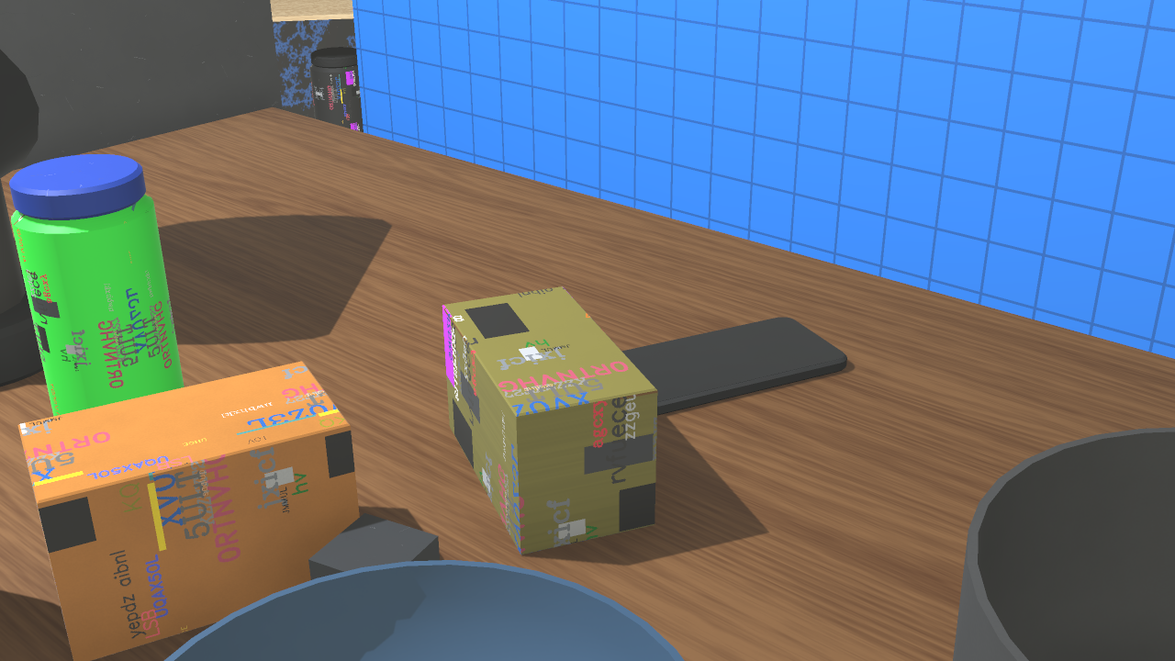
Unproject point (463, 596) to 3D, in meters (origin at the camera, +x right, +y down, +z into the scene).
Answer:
(-0.047, 0.100, 0.464)

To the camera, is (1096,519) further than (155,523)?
No

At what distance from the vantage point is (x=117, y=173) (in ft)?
1.974

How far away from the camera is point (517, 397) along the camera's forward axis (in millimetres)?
547

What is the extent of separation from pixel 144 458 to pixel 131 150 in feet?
2.390

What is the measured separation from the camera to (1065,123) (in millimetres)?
871

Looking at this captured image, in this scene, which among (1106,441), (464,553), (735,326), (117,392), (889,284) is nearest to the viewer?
(1106,441)

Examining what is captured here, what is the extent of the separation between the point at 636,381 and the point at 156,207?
0.588 m

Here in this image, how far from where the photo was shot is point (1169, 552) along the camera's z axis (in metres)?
0.455

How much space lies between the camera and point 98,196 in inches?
23.01

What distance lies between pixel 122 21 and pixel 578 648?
89.3cm

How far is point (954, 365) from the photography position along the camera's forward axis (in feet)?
2.411

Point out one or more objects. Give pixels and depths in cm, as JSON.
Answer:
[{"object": "jar", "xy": [95, 280], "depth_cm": 59.6}]

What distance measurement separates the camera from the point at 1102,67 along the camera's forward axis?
2.762 feet

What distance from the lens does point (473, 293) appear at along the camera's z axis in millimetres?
837

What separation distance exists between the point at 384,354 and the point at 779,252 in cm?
31.2

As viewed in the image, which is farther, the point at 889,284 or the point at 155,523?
the point at 889,284

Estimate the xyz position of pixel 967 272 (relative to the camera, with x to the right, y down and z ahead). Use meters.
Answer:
(0.296, -0.045, 0.959)
